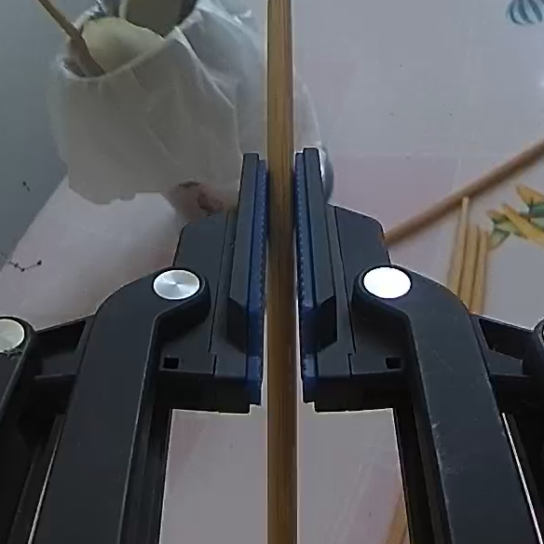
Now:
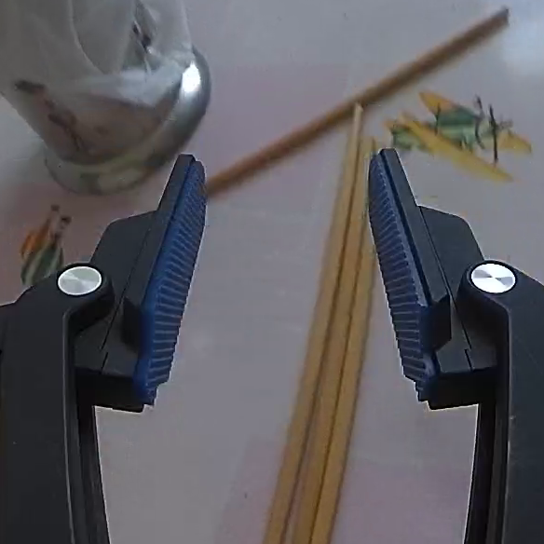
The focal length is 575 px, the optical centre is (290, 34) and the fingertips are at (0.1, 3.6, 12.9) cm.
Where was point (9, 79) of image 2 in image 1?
[178, 182]
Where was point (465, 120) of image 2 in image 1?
out of view
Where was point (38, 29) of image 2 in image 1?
[209, 140]
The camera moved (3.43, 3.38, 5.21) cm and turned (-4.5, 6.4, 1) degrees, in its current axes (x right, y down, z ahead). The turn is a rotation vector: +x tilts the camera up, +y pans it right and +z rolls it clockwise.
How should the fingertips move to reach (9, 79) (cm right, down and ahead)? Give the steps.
In image 1: (178, 182)
Lens distortion: too large to triangulate
Estimated depth ≈ 23.2 cm
Right of the camera ≈ -12.4 cm
Down from the camera ≈ 2.0 cm
From the fingertips = (right, down, depth) − fingertips = (-12.4, 2.0, 23.2) − (0.1, 3.6, 12.9) = (-12.5, -1.6, 10.3) cm
Between the fingers? no
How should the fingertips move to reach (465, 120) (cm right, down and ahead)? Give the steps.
In image 1: out of view, so can't triangulate
Estimated depth ≈ 26.4 cm
Right of the camera ≈ 8.4 cm
Down from the camera ≈ 4.1 cm
From the fingertips = (right, down, depth) − fingertips = (8.4, 4.1, 26.4) − (0.1, 3.6, 12.9) = (8.3, 0.5, 13.5) cm
Between the fingers? no
